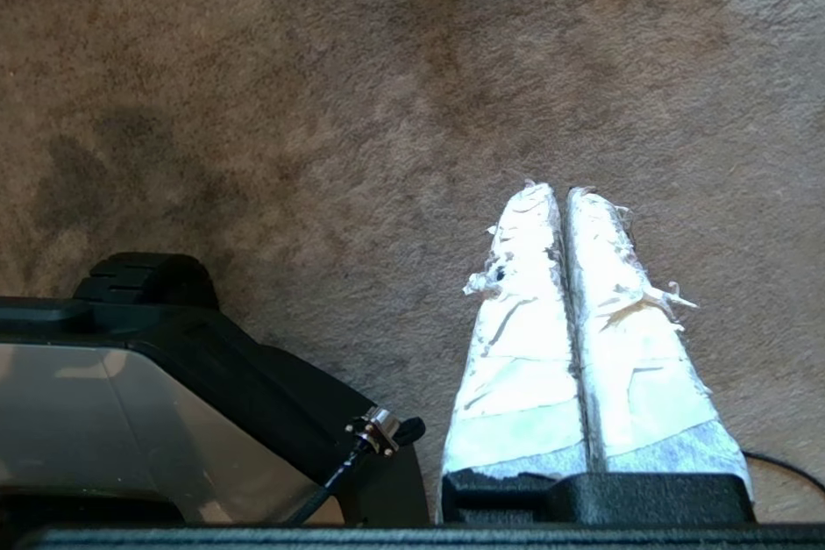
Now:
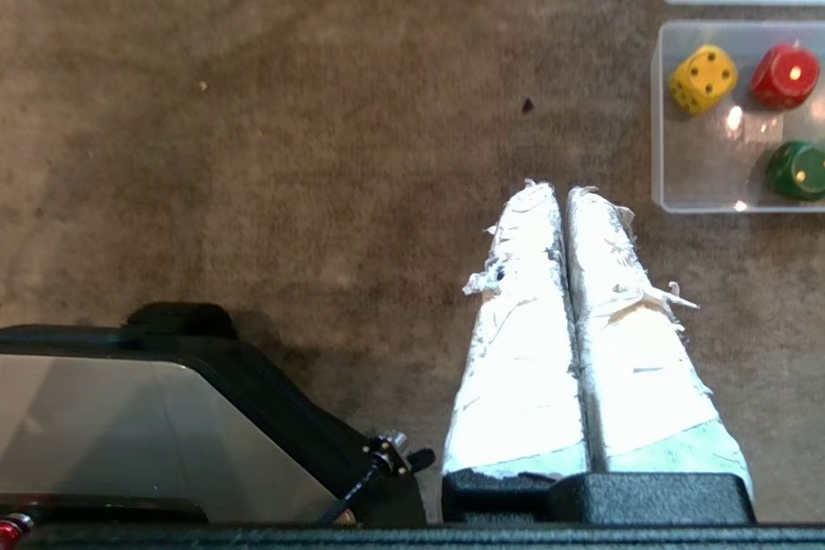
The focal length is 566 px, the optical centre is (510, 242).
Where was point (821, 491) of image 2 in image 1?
[745, 226]
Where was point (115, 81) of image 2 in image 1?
out of view
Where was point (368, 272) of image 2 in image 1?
[192, 177]
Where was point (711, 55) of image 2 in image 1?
out of view
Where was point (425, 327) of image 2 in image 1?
[273, 211]
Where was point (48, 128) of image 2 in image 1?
out of view
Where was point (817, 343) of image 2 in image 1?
[688, 70]
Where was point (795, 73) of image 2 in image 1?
out of view
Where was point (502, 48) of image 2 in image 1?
out of view
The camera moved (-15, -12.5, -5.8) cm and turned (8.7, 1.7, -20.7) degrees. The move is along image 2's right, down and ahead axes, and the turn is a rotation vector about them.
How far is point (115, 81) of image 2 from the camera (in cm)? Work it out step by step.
Match in image 1: out of view, so can't triangulate
Estimated depth ≈ 62.1 cm
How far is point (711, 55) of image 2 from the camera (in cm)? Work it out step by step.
Match in image 1: out of view, so can't triangulate
Estimated depth ≈ 55.4 cm
